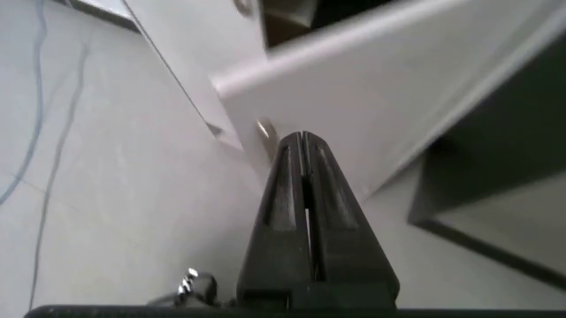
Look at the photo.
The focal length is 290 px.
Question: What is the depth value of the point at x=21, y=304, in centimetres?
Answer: Around 103.8 cm.

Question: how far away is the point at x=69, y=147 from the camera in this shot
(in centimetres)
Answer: Close to 117.7 cm.

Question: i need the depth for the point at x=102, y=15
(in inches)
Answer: 50.5 in, roughly.

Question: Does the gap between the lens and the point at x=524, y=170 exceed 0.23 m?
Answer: Yes

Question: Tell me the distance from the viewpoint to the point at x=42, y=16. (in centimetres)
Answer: Roughly 136.7 cm.

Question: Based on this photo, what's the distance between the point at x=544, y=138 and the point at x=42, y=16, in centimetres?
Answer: Just about 189.5 cm.

